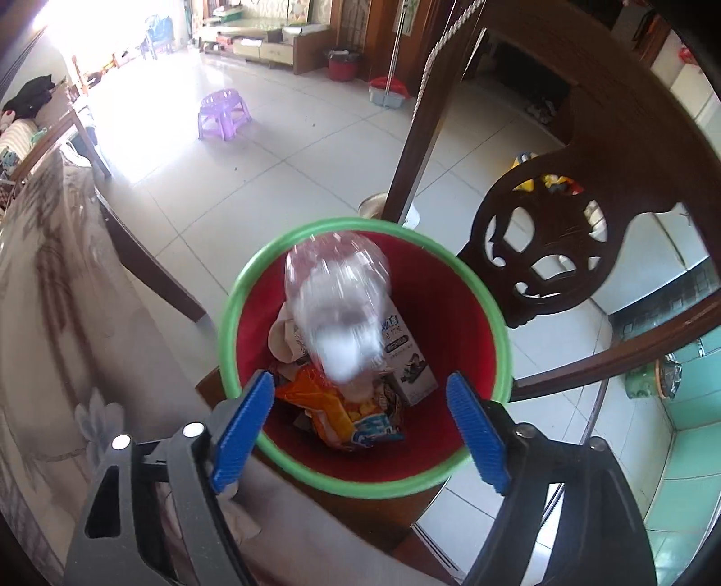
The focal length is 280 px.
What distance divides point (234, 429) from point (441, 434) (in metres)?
0.215

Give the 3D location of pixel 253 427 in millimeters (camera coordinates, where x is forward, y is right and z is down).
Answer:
(87, -38, 44)

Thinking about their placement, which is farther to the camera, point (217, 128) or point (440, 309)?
point (217, 128)

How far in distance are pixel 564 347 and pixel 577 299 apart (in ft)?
3.371

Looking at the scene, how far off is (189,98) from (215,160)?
3.547ft

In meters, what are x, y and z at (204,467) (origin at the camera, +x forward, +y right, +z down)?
(0.057, -0.043, 0.045)

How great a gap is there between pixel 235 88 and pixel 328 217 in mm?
1541

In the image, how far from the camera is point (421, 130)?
0.243 metres

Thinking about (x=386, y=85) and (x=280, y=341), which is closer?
(x=280, y=341)

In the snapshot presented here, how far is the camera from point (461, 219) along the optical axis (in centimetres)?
115.3

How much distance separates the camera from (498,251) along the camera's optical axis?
0.288 metres

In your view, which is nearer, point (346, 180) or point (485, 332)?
point (485, 332)

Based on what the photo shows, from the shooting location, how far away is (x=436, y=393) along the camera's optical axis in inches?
12.23

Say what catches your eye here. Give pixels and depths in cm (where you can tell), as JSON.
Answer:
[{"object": "milk carton", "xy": [408, 356], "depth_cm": 31.9}, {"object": "patterned cloth", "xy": [54, 316]}, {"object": "purple stool", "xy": [223, 113], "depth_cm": 106.3}, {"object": "clear plastic bottle", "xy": [338, 298]}]

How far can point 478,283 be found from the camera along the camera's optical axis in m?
0.245

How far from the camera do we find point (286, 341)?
296 mm

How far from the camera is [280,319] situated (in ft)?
0.964

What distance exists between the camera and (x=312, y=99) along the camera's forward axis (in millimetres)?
1388
